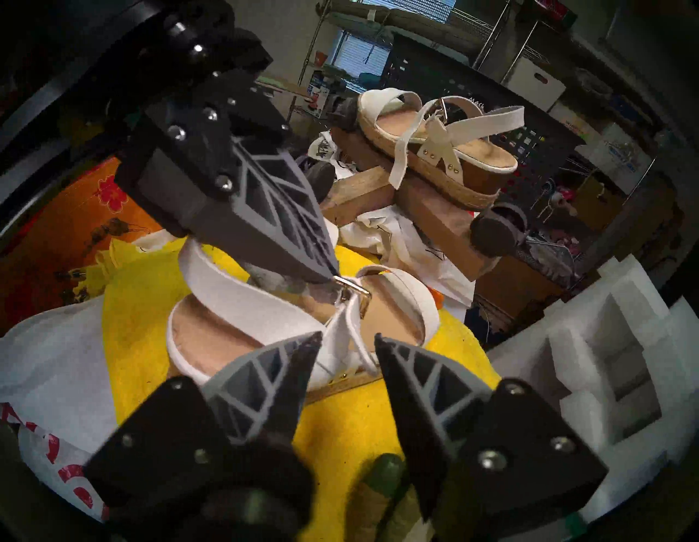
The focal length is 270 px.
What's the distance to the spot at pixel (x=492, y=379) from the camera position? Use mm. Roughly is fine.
284 millimetres

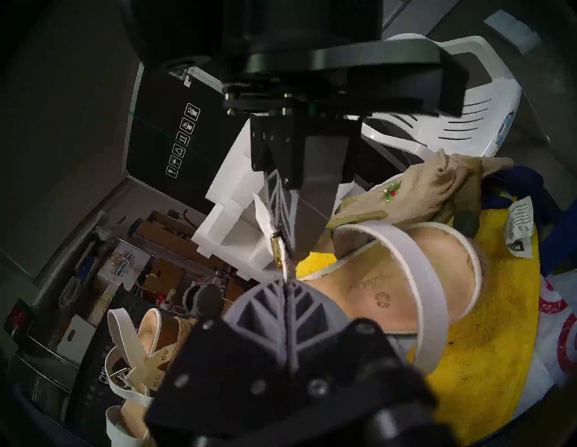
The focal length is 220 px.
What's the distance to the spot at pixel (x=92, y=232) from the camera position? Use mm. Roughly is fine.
1793 millimetres

